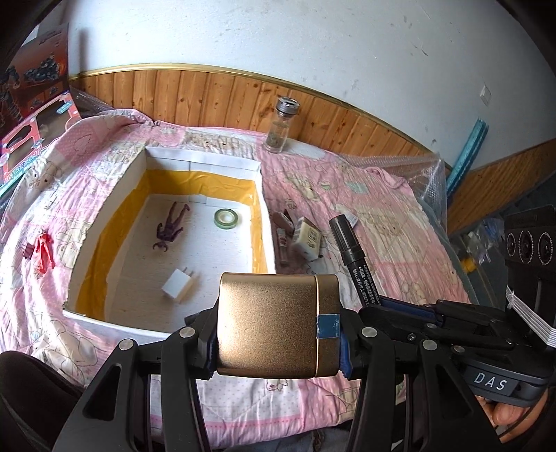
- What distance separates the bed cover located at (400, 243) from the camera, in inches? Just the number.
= 22.0
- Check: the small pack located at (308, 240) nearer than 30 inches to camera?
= yes
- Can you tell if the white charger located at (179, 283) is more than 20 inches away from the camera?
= no
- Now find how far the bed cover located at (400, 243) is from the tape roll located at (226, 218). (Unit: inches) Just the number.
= 19.2
